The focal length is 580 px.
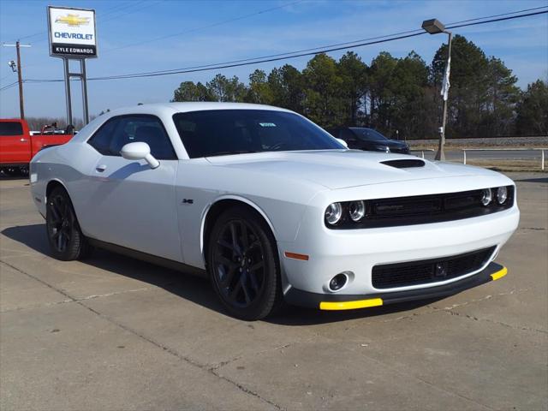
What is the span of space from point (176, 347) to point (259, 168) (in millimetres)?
1273

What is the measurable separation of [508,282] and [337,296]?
227 cm

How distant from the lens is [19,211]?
1021 centimetres

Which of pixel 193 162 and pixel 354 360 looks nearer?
pixel 354 360

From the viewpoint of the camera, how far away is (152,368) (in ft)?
10.6

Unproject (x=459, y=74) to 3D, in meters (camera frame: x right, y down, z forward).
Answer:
(24.23, -17.18, 75.69)

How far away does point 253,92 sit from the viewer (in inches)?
3110

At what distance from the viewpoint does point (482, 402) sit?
2834 mm

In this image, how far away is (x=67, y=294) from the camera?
471cm

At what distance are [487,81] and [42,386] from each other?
237ft

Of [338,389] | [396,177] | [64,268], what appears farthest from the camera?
[64,268]

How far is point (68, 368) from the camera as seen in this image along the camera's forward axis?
324 cm

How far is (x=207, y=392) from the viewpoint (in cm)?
292

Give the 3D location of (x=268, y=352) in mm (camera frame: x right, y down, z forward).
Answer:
(-33, 867, 3420)

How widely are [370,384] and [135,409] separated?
1.18 meters

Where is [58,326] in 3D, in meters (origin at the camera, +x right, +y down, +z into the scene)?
(-1.47, 0.82, 3.94)

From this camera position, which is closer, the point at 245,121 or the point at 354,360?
the point at 354,360

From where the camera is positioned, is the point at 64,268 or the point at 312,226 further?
the point at 64,268

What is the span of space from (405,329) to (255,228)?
1193mm

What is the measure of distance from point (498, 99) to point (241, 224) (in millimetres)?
70191

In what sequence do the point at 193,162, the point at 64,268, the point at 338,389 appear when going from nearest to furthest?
the point at 338,389, the point at 193,162, the point at 64,268

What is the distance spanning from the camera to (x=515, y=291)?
4.74 metres

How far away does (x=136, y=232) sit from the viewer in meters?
4.71
